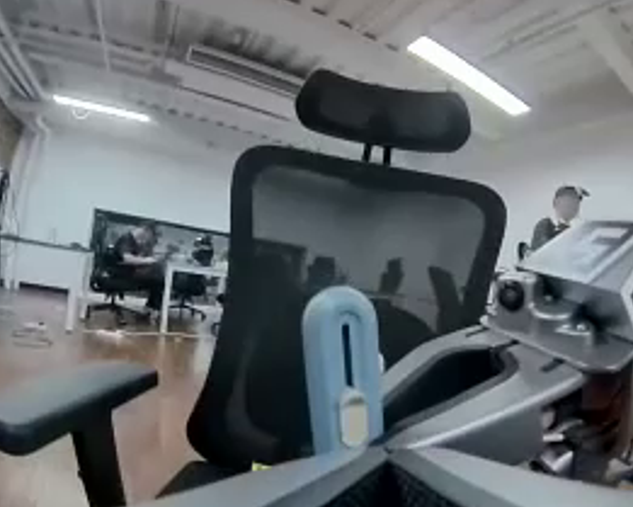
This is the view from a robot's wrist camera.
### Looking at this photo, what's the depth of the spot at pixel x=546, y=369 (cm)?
14.6cm, roughly.

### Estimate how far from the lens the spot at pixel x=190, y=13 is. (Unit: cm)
The camera is 296.1cm from the spot at pixel x=190, y=13.

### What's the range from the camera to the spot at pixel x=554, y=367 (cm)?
Depth: 14.6cm.

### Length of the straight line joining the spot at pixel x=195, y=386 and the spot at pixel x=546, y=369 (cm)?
About 221.7cm.

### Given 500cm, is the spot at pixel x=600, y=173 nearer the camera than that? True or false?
True

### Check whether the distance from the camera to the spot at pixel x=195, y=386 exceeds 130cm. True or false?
True

